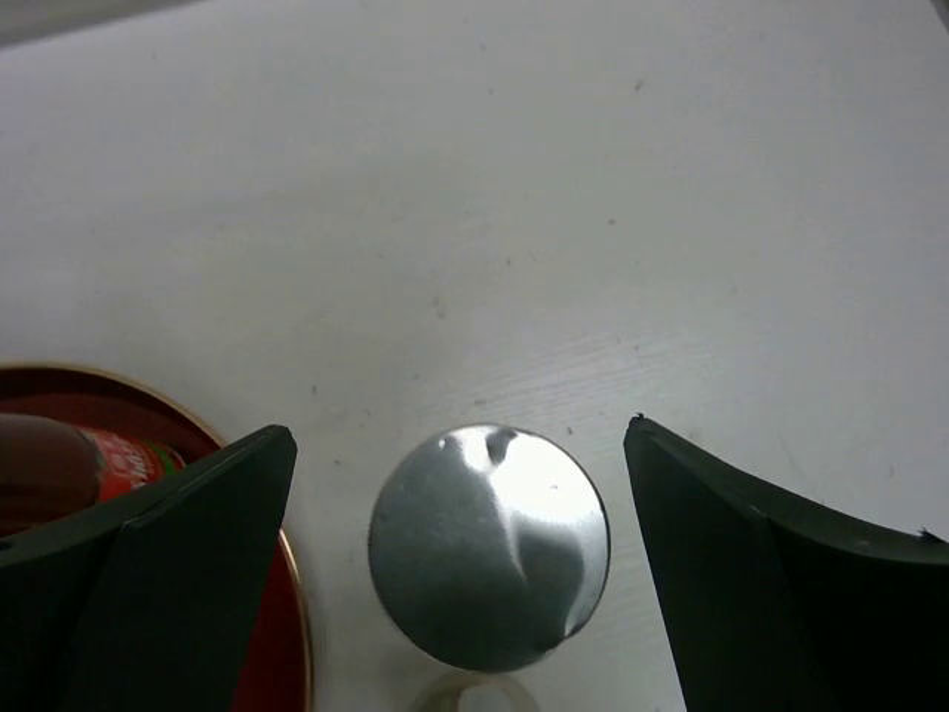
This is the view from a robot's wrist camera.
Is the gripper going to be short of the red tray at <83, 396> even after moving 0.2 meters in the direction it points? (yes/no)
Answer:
no
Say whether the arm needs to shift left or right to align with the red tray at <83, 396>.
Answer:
left
